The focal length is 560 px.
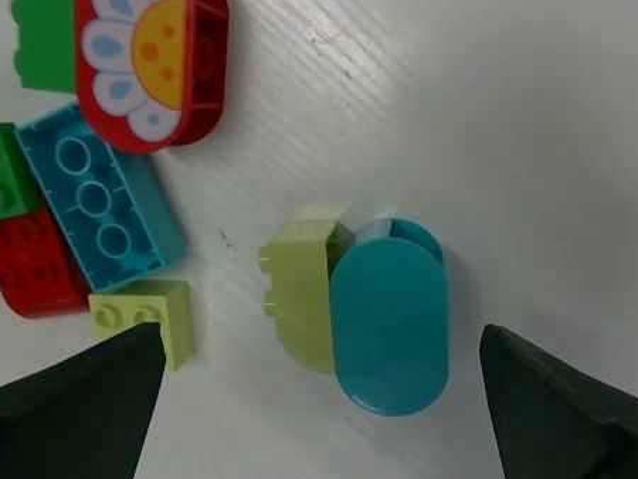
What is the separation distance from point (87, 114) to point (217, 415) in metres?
0.132

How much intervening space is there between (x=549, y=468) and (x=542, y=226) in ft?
0.374

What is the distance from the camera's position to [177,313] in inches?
8.47

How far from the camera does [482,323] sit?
20.6 cm

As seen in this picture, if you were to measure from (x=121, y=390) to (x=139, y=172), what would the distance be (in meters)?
0.100

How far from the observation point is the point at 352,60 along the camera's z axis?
0.192m

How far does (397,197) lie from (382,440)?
0.333 ft

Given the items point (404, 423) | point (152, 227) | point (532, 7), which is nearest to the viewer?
point (532, 7)

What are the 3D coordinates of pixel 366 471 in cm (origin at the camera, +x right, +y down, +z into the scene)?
(2.0, 9.9, 23.1)

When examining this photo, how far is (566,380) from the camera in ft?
0.327

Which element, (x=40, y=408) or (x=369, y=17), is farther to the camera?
(x=369, y=17)

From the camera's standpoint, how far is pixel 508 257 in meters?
0.199

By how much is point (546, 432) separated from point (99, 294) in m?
0.169

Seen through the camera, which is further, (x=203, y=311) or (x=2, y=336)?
(x=2, y=336)

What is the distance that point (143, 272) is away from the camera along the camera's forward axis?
20.2 centimetres

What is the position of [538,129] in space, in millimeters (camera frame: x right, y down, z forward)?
(74, -37, 186)

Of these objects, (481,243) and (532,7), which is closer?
(532,7)

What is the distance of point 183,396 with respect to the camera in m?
0.237

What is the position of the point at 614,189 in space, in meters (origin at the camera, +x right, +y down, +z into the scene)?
(0.101, -0.017, 0.186)

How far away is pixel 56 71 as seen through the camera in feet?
0.588

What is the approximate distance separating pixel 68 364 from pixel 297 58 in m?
0.128

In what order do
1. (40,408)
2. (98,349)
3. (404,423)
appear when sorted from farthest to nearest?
(404,423), (98,349), (40,408)

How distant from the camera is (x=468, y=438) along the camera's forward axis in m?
0.219
